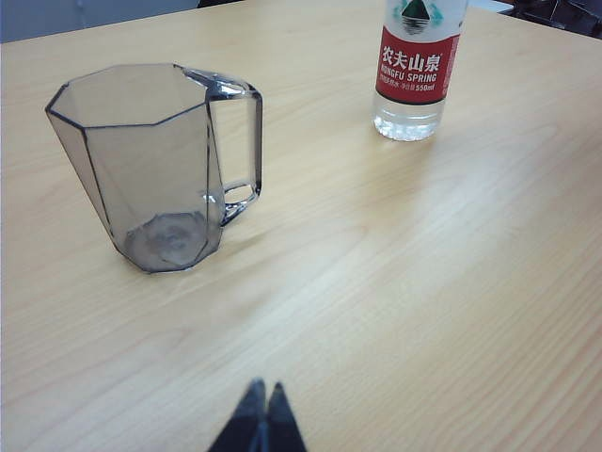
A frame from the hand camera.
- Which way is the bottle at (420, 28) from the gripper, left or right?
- Right for the bottle at (420, 28).
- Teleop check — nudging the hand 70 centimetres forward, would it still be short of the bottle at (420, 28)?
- No
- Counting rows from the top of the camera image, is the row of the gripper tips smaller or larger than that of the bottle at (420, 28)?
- The row number is larger for the gripper tips.
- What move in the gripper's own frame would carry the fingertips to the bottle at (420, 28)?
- Shift 9.2 centimetres right, 5.3 centimetres up and 29.8 centimetres forward.
